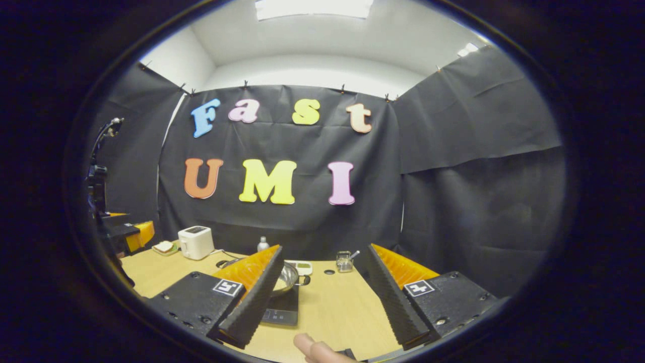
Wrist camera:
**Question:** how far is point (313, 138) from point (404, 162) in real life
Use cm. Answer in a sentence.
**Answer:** Point (404, 162) and point (313, 138) are 65.7 centimeters apart.

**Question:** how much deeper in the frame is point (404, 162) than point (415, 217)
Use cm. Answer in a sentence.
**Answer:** From the camera, point (404, 162) is more distant than point (415, 217) by 14.0 centimeters.

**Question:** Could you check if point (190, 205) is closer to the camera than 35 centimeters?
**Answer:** no

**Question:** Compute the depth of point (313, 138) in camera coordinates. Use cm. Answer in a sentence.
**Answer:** As far as I can tell, point (313, 138) is 108.0 centimeters from the camera.

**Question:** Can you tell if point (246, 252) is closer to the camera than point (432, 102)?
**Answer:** no

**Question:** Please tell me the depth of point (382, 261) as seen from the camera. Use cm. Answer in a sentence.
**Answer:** The distance between the lens and point (382, 261) is 11.3 centimeters.

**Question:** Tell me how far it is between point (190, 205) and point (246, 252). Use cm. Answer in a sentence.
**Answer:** Measured in 3D, the distance from point (190, 205) to point (246, 252) is 55.8 centimeters.

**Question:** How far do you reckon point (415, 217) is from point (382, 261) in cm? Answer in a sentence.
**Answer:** The real-world distance between point (415, 217) and point (382, 261) is approximately 91.5 centimeters.

